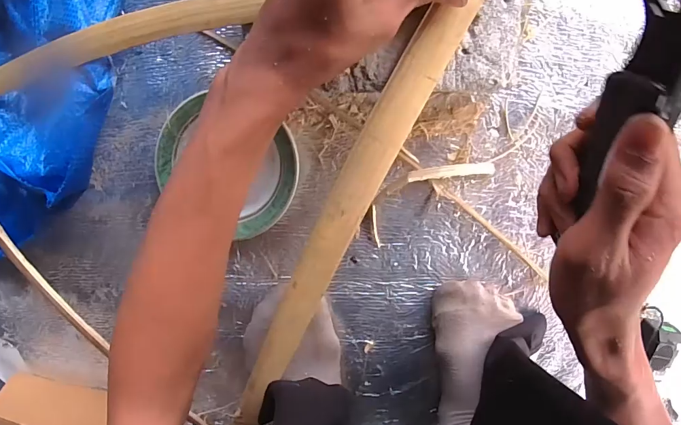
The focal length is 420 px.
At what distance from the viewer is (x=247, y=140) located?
219 mm

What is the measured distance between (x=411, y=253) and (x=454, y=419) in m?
0.185

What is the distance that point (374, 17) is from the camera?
206 millimetres

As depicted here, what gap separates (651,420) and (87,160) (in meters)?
0.481

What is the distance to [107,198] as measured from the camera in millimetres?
389

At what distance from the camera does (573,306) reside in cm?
16.9

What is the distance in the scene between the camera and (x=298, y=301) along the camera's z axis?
324mm

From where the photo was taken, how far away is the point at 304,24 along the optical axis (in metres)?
0.192

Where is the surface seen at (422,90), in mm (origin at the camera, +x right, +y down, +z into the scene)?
(51, -81, 260)

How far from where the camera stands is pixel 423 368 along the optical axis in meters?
0.432

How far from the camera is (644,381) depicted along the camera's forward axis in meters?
0.203

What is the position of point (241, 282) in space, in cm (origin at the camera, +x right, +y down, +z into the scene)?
(-10.0, 6.8, 40.6)

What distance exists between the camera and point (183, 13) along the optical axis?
240 millimetres

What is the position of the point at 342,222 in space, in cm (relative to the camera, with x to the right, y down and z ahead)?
(0.2, 0.7, 29.7)

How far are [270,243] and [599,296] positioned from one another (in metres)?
0.301

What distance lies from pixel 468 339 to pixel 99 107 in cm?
38.3
